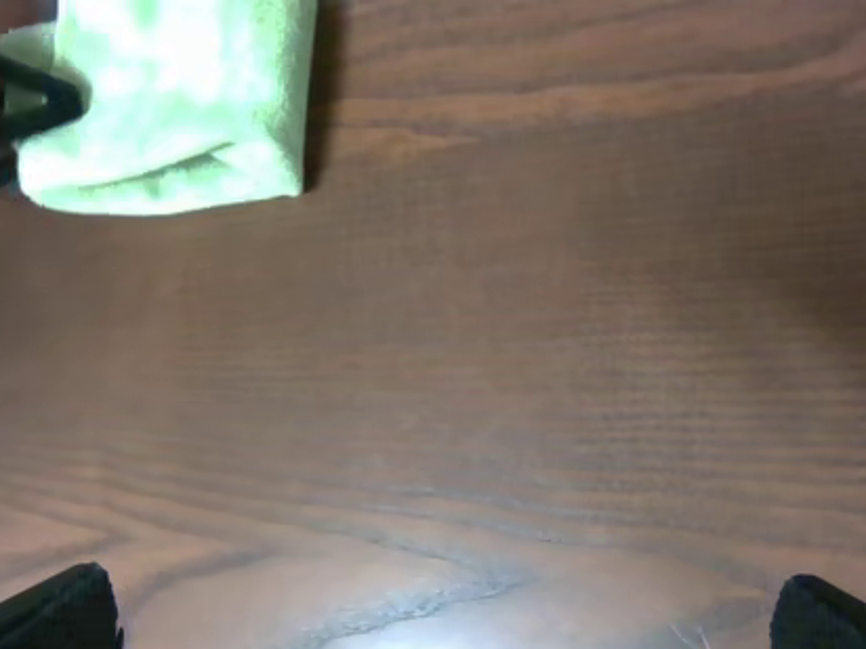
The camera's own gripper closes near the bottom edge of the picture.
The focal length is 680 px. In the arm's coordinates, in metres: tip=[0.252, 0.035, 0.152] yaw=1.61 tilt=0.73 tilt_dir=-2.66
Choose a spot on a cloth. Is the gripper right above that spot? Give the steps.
Cloth: at (186, 70)
Spot straight below the gripper: (602, 564)
Error right in the picture ≈ -0.174 m
Error up in the picture ≈ 0.218 m
Picture right, in the arm's axes = (cos(yaw), sin(yaw)) = (cos(1.61), sin(1.61)) = (-0.039, 0.999)
Picture up, in the arm's axes = (-sin(yaw), cos(yaw)) = (-0.999, -0.039)
Move = error right · picture right + error up · picture up = -0.174 · (-0.039, 0.999) + 0.218 · (-0.999, -0.039) = (-0.211, -0.182) m
Target = tip + move = (0.252, 0.035) + (-0.211, -0.182) = (0.041, -0.147) m
Distance to move = √((-0.211)² + (-0.182)²) = 0.279 m
Lined up (within 0.02 m)? 0.279 ≥ 0.02, so no
